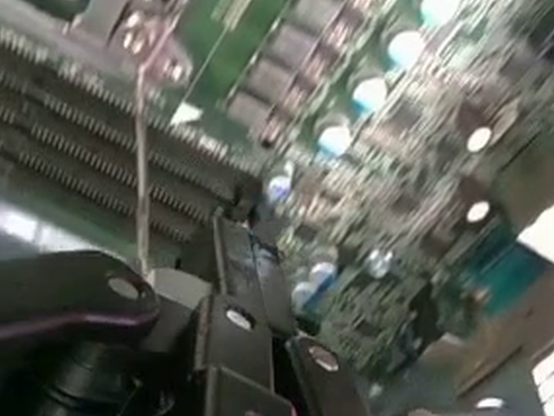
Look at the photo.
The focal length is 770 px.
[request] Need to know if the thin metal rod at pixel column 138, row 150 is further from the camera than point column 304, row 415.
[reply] yes
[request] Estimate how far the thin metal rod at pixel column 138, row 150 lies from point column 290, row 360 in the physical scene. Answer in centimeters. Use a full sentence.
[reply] The Euclidean distance from point column 290, row 360 to the thin metal rod at pixel column 138, row 150 measures 11.5 cm.
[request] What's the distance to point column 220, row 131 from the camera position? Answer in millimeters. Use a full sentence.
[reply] The estimated depth of point column 220, row 131 from the camera is 217 mm.
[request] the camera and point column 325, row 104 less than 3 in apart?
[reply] no
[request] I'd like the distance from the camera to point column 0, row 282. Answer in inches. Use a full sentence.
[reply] The camera is separated from point column 0, row 282 by 3.7 in.
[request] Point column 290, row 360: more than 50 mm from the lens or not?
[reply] yes
